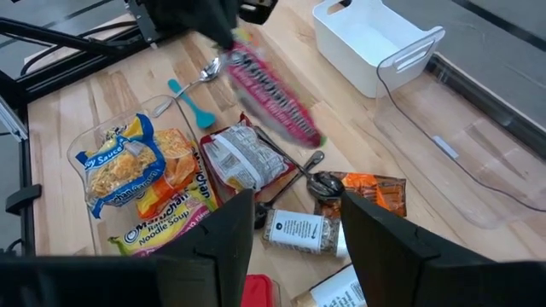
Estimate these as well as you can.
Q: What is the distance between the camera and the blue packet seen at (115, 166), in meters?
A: 0.351 meters
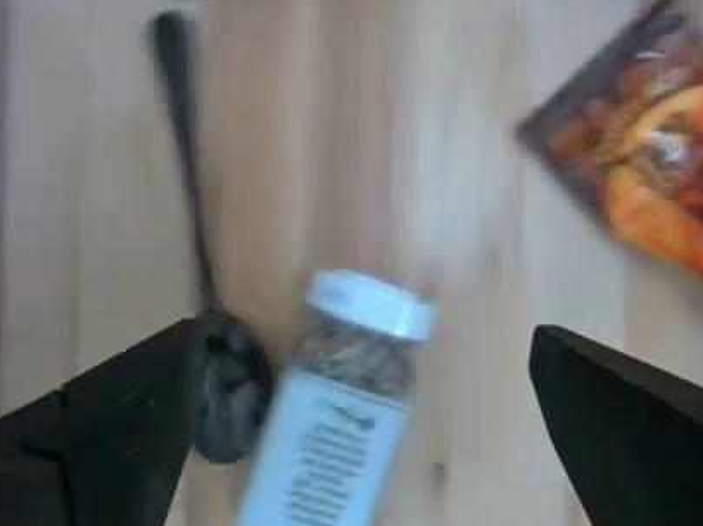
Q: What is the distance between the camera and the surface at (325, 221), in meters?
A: 0.222 meters
